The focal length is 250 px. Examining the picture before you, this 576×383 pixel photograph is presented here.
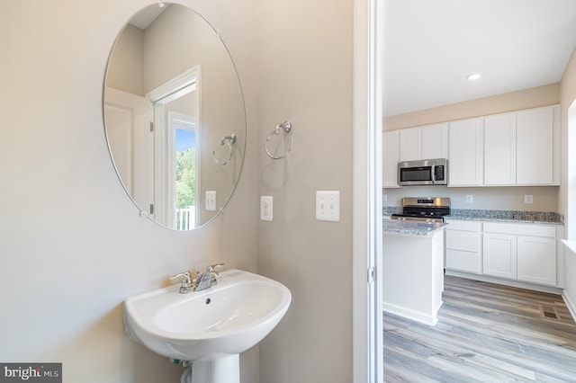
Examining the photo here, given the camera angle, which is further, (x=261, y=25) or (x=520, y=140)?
(x=520, y=140)

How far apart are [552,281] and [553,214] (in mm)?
914

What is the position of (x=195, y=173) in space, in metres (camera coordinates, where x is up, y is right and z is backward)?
(0.08, -0.42, -1.13)

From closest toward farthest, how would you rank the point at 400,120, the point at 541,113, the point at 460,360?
the point at 460,360 < the point at 541,113 < the point at 400,120

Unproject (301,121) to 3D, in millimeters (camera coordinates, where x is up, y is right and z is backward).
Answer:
(317, 63, -1133)

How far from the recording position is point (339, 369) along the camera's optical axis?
0.99 meters

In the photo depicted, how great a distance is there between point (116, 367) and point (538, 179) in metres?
4.66

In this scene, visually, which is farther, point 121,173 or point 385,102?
point 385,102

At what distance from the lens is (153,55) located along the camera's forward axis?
102cm

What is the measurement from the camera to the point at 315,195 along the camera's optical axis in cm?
108

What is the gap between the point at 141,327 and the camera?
2.29 feet

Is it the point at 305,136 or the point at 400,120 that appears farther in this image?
the point at 400,120

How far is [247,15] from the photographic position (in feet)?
4.31

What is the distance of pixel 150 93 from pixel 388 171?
4364 millimetres

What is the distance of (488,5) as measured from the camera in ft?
6.48

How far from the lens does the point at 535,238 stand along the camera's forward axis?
3170 millimetres

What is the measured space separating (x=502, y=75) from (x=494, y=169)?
126 centimetres

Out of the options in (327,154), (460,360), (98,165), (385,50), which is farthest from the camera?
(385,50)

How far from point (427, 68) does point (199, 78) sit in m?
2.90

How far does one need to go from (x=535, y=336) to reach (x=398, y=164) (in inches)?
115

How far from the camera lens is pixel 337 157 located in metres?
1.02

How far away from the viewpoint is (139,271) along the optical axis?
0.92 m

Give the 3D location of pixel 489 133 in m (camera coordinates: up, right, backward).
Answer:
(0.85, 2.93, -3.64)
